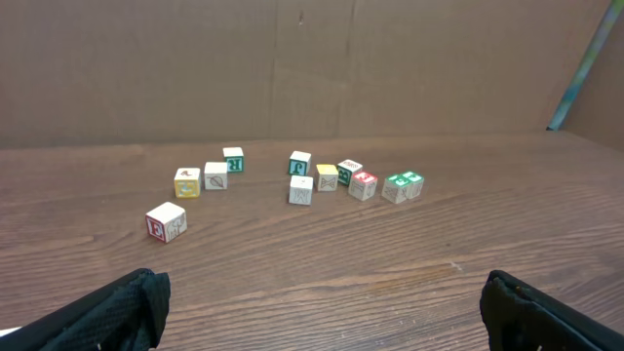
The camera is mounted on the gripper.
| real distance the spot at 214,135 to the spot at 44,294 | 15 in |
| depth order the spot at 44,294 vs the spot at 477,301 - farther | the spot at 477,301 |
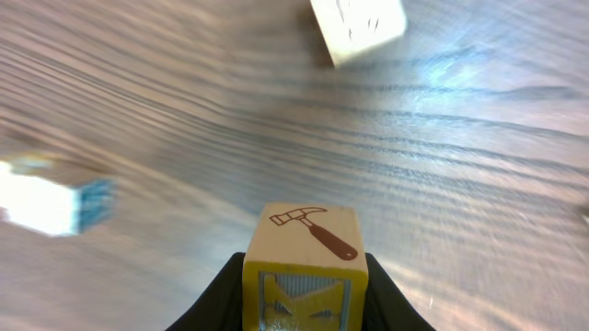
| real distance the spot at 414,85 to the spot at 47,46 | 8 in |
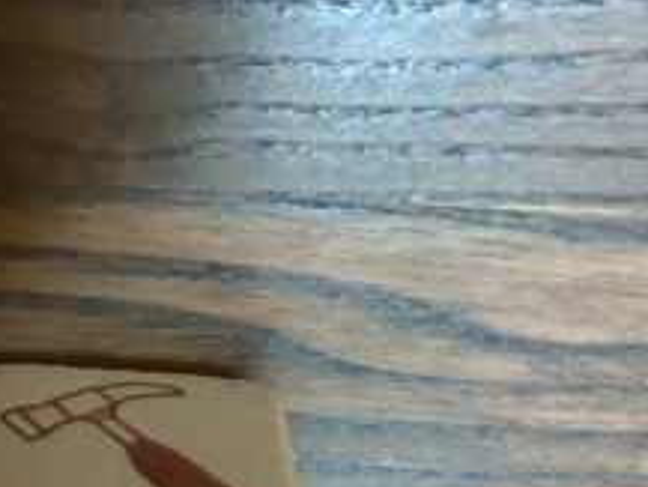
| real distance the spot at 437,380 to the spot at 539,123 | 1 in |
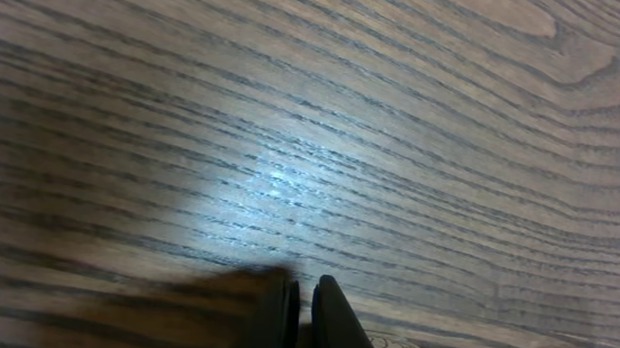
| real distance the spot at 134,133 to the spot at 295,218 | 2 in |
